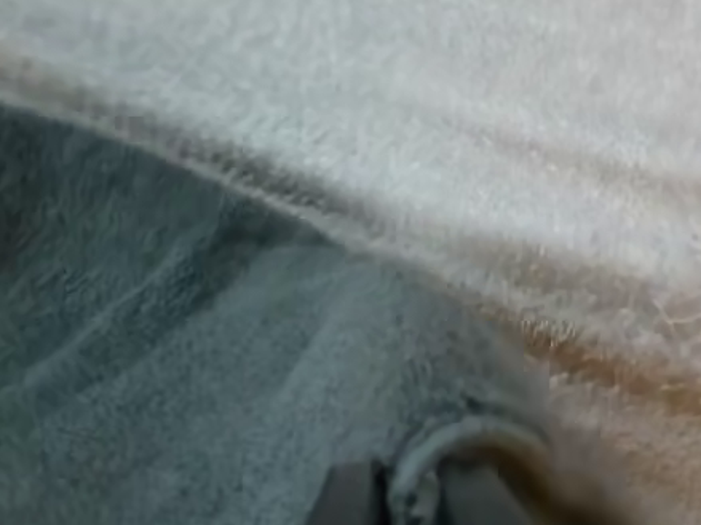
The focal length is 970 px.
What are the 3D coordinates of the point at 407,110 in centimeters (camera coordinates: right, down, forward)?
(2.3, -6.2, 40.1)

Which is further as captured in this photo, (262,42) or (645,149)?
(262,42)

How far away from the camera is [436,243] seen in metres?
0.390

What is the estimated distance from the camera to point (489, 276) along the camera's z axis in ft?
1.254

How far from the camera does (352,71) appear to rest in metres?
0.410

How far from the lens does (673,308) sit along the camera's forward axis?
0.361 meters

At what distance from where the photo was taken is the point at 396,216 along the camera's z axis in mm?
396

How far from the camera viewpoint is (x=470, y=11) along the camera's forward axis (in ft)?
1.310

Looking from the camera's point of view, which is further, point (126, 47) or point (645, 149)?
point (126, 47)

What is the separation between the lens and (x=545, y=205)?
1.245 feet

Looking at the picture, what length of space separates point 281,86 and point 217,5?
0.049 m

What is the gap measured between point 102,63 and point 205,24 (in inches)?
1.99

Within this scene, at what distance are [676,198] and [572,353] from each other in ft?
0.228

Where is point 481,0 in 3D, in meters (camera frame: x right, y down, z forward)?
(0.053, -0.105, 0.399)

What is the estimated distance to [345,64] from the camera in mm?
411

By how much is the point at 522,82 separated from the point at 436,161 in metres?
0.046

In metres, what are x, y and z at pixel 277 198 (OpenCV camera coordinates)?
(-0.031, -0.027, 0.413)

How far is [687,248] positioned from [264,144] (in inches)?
6.94

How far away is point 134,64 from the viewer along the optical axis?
438mm

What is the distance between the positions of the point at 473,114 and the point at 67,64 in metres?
0.187
